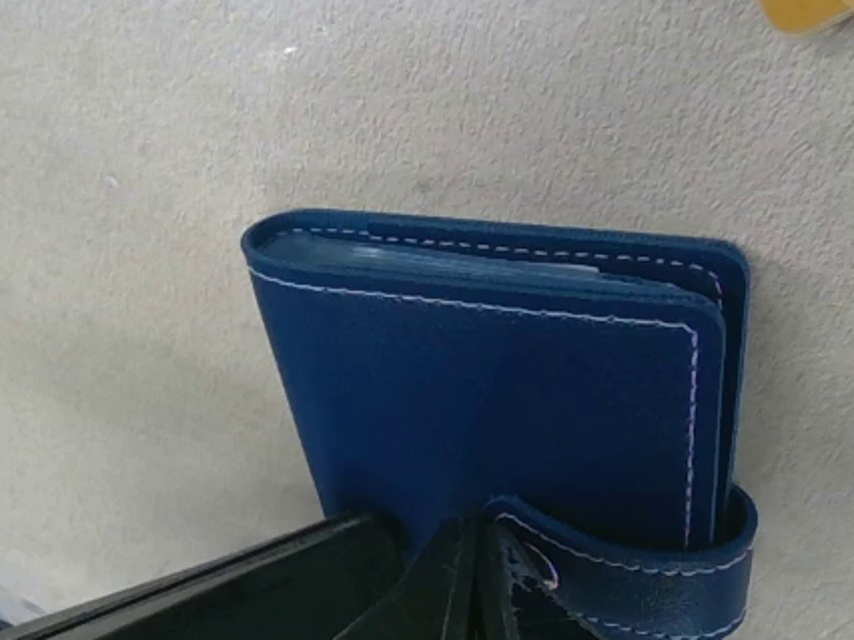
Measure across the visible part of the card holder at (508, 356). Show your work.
Actual span ≈ 7.4 cm
Edges: (298, 429), (730, 464)
Span in pixels = √((730 - 298)² + (464 - 429)²) = 433 px
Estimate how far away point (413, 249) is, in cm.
13.3
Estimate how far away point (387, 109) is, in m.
0.13
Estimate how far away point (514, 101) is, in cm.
11.8
